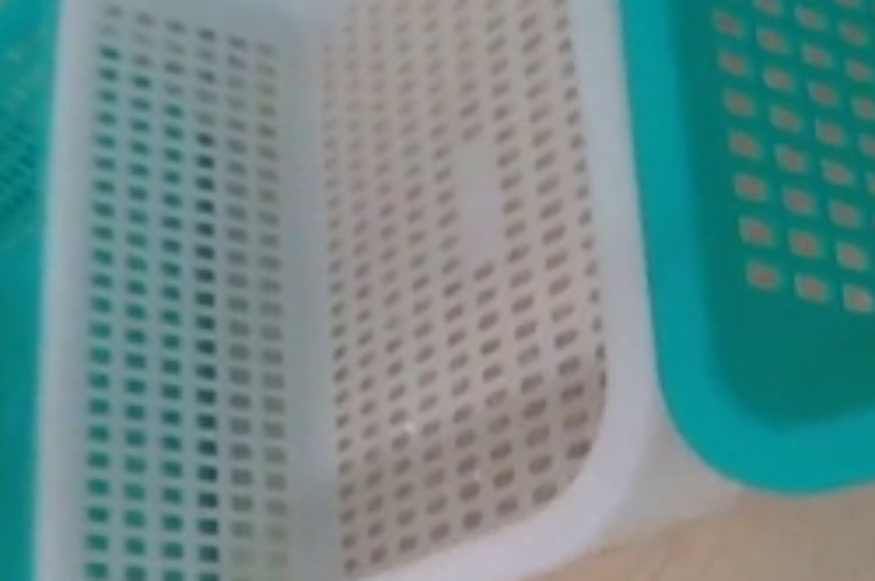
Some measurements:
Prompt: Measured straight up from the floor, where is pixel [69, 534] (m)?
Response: 0.101

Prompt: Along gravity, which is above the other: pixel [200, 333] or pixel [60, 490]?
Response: pixel [60, 490]

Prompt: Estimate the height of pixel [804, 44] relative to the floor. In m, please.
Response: 0.066

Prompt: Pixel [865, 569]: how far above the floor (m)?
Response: 0.000

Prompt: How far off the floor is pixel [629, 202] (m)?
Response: 0.106

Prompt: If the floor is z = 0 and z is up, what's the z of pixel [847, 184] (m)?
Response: 0.060

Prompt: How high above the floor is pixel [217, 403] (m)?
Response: 0.047

